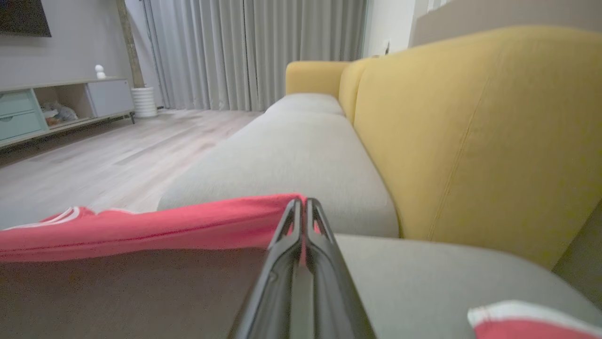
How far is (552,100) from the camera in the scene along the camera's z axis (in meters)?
0.31

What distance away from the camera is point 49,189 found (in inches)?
48.37

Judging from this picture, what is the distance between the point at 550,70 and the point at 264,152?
1.965ft

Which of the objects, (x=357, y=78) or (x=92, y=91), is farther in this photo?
(x=92, y=91)

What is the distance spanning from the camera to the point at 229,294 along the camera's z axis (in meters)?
0.24

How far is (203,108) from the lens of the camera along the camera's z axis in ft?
11.84

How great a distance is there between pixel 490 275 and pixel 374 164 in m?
0.53

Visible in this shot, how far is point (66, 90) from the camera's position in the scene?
2057 mm

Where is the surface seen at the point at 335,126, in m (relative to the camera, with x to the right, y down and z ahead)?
(0.153, -0.278, 1.049)

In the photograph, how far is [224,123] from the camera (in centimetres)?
270.9

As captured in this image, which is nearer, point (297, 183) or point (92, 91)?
point (297, 183)

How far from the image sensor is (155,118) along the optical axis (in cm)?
293.0

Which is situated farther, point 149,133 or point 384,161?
point 149,133

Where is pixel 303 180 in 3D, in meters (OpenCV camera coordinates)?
(0.004, -0.019, 0.545)

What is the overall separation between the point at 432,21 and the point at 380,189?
1092 millimetres

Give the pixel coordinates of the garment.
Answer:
(165,226)

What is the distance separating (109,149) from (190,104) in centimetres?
200.1

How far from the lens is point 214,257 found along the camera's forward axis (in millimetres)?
286
